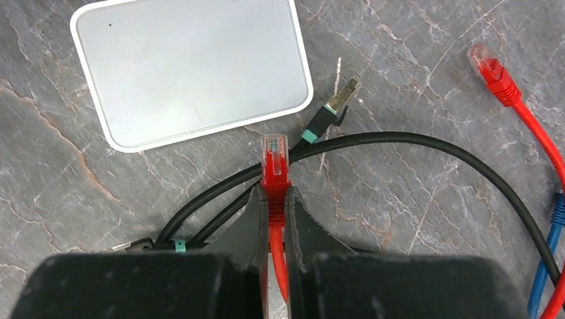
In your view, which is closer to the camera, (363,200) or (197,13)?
(197,13)

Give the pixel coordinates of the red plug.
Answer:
(275, 157)

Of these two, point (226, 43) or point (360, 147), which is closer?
point (226, 43)

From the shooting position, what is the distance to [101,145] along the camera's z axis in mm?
172

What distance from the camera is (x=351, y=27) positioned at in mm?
184

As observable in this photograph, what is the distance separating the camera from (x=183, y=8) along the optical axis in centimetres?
14.8

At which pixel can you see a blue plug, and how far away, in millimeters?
(562, 203), 216 millimeters

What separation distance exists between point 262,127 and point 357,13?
0.09m

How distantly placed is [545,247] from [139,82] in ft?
0.88

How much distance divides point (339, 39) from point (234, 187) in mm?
104

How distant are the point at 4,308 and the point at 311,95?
20.4 cm

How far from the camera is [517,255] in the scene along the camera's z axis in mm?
226

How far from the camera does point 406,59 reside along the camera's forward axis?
0.19 m

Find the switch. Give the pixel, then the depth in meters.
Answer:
(191, 65), 0.152 meters

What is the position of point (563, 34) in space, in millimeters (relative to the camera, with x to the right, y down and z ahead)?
(182, -81, 206)

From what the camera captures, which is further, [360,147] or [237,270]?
[360,147]

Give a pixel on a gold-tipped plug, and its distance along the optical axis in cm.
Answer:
[338,99], 17.9 cm

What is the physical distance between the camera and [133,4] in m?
0.14

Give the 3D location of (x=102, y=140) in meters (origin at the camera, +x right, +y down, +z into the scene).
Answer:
(-0.097, -0.010, 0.172)

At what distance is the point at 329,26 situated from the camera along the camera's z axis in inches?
7.17

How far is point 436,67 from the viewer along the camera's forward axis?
0.642 feet
